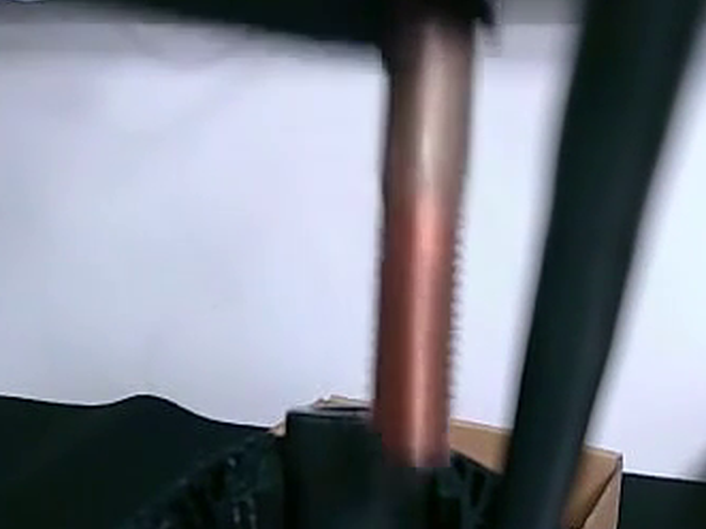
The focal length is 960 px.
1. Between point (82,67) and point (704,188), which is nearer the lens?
Point (704,188).
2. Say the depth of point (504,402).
Around 50.4 centimeters.
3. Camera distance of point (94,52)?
Around 53.8 centimeters.
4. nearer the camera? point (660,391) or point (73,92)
Point (660,391).
